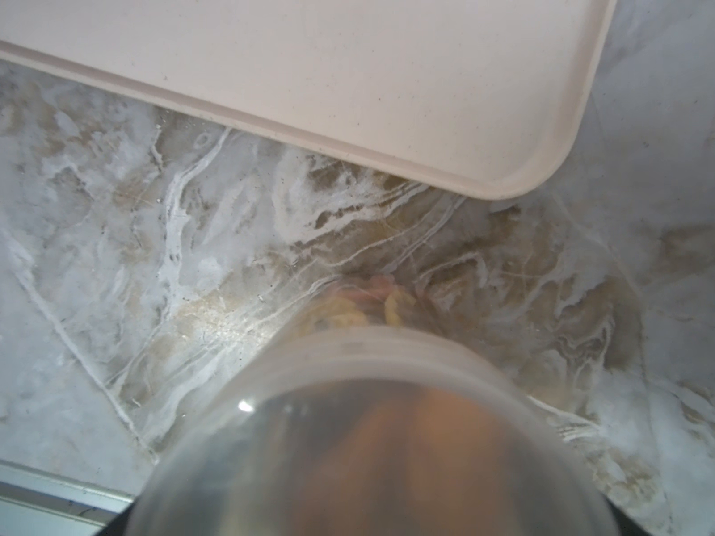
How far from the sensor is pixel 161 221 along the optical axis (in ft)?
0.491

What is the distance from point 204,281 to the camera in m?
0.151

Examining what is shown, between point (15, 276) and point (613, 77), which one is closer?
point (613, 77)

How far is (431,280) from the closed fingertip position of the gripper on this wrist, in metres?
0.074

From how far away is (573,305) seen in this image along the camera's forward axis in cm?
14.2

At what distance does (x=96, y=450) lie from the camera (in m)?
0.164

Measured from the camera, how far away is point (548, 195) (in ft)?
0.452

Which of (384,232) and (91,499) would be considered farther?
(91,499)

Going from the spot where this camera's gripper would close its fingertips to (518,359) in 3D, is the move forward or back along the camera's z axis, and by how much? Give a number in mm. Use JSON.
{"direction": "forward", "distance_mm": 51}

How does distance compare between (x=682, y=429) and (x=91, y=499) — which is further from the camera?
(x=91, y=499)

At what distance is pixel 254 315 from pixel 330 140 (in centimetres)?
8.7

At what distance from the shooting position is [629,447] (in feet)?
0.484

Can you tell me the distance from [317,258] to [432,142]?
74mm

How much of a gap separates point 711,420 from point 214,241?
0.860 feet

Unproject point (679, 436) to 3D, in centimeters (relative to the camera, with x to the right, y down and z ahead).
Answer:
(16.4, 8.0, 14.5)

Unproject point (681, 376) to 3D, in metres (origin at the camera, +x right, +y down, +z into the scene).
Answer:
(0.162, 0.050, 0.142)

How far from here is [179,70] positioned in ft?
0.456

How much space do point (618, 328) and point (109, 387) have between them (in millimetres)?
257

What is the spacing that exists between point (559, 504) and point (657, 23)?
0.186 m

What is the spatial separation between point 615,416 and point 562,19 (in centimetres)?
17.7

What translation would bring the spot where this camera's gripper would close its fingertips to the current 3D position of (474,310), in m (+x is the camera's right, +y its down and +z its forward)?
(0.053, -0.031, 0.050)

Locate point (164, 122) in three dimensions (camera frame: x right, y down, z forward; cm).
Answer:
(-9.0, -6.4, 14.5)

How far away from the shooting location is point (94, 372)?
0.523 ft

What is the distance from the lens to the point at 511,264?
14.2cm

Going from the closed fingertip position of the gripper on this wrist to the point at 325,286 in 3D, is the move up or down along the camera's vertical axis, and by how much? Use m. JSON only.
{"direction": "up", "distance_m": 0.041}
